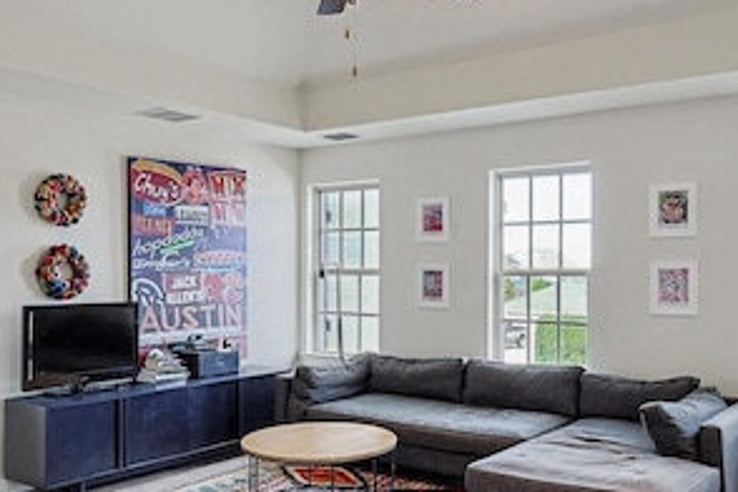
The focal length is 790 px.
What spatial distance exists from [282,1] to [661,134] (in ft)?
8.64

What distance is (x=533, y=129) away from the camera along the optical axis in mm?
5700

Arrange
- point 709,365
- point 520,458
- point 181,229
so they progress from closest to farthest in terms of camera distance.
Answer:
point 520,458, point 709,365, point 181,229

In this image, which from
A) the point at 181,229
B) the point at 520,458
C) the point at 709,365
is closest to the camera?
the point at 520,458

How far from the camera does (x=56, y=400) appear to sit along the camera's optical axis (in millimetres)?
4907

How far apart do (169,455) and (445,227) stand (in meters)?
2.62

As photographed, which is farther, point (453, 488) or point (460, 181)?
point (460, 181)

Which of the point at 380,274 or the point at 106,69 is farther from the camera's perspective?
the point at 380,274

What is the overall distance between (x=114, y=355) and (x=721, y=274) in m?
3.96

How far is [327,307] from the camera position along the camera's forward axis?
23.0ft

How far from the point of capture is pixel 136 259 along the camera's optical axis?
5.69m

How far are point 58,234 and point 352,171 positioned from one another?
96.3 inches

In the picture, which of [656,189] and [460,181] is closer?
[656,189]

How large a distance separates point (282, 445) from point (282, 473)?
1157mm

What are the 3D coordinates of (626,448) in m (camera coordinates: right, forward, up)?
(1.40, 4.17, -1.10)

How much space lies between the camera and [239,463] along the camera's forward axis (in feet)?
18.6

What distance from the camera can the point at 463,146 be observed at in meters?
6.08

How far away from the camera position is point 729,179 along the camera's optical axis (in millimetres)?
4858

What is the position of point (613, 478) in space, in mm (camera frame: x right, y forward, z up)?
(1141, 3573, -1081)

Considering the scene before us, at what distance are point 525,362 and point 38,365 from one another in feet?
10.8

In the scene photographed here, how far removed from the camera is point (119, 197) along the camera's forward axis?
566 centimetres

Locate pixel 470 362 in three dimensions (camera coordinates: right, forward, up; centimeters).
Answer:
(75, 573, -86)

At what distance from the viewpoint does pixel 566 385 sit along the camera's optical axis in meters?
5.17
